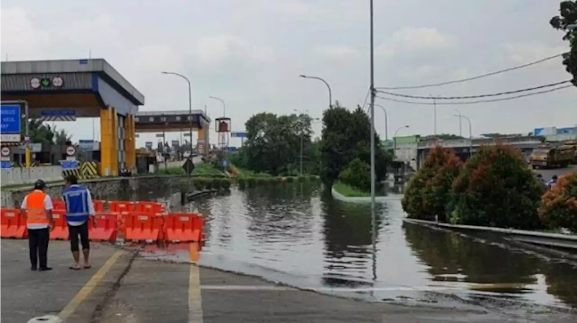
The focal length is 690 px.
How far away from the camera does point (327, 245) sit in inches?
749

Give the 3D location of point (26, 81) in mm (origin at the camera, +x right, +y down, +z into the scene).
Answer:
(-21980, -6721, 58375)

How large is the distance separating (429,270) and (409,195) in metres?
13.7

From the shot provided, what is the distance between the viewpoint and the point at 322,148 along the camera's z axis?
6372cm

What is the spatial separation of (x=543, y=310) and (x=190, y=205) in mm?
32116

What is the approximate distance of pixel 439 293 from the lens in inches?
432

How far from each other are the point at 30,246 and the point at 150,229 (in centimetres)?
616

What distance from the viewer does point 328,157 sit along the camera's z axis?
6431 cm

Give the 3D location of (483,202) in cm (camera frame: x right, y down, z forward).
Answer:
(623, 132, 2222)

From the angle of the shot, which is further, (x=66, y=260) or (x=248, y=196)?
(x=248, y=196)

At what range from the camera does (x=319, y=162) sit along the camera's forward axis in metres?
70.3

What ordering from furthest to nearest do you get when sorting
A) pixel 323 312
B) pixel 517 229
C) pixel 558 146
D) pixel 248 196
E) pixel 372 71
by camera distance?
pixel 558 146, pixel 248 196, pixel 372 71, pixel 517 229, pixel 323 312

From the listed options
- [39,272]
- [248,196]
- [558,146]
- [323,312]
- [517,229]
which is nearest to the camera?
[323,312]

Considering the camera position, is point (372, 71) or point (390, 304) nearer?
point (390, 304)

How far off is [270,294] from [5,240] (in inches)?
420

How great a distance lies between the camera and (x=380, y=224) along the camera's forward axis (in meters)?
25.9

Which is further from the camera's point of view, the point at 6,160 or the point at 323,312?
the point at 6,160

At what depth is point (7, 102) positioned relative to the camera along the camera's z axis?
3341 cm

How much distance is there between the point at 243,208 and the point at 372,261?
2129 centimetres

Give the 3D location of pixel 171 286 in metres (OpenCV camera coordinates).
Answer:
(-1.77, 1.89, 10.52)

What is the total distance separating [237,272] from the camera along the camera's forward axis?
12602 mm

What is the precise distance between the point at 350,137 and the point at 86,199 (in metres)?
51.0

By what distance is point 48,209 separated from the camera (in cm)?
1177
